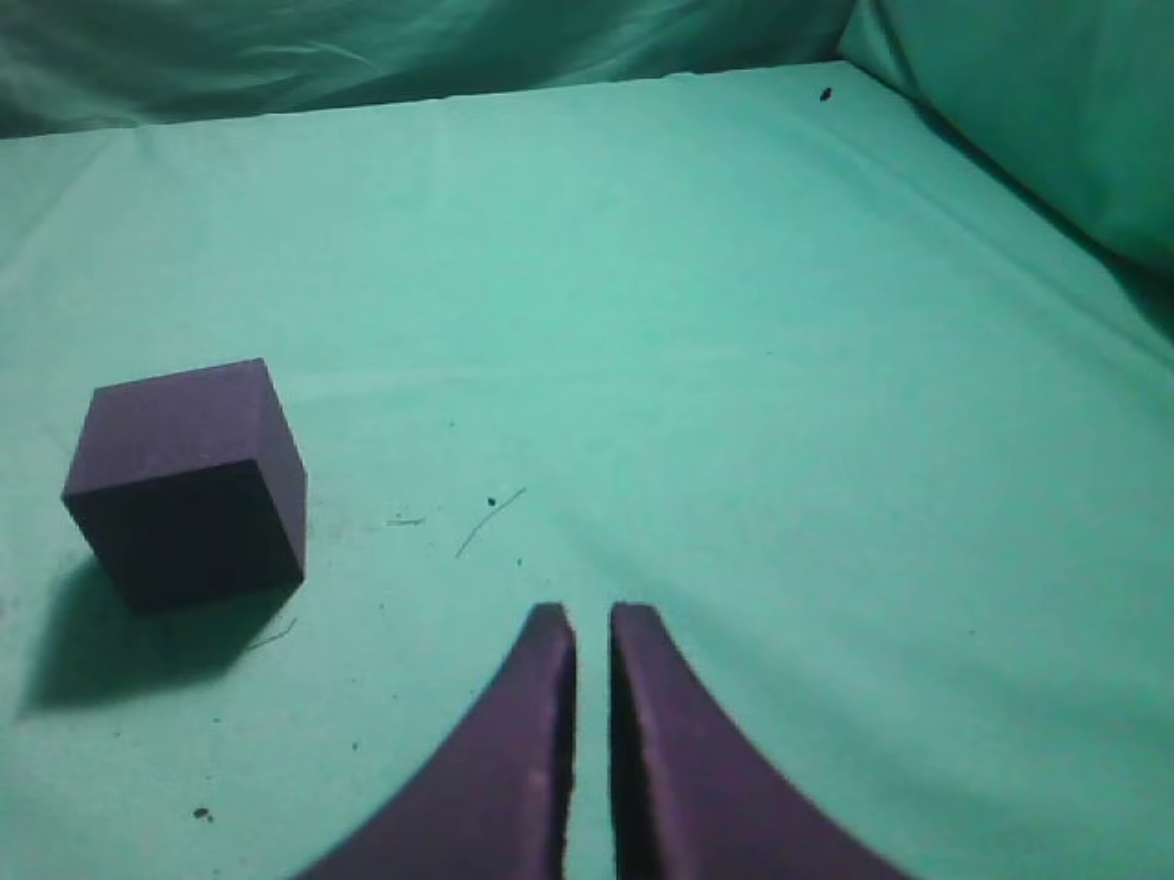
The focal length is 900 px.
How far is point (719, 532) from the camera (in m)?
0.308
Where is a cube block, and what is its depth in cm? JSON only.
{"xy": [186, 484], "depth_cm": 26.8}
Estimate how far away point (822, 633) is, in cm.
27.2
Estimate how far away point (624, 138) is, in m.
0.591
